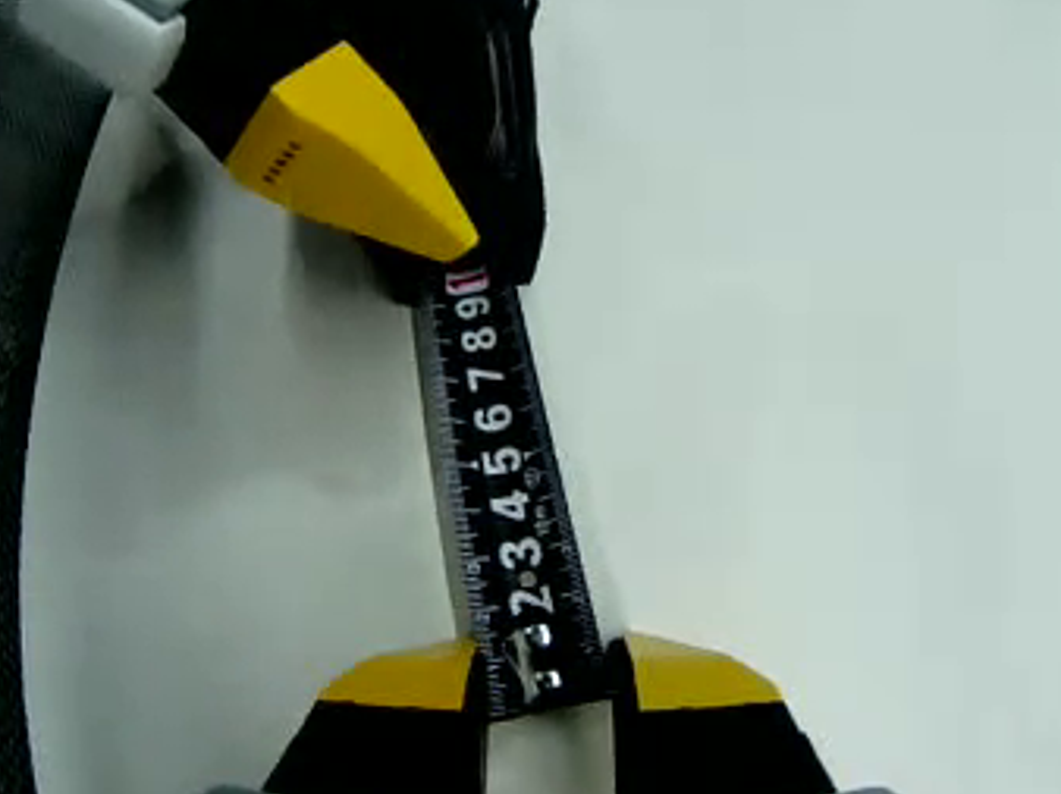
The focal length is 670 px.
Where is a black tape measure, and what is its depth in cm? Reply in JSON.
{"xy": [510, 538], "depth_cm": 12.5}
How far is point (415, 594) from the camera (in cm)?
13.3
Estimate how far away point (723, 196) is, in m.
0.184
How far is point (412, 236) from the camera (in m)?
0.126
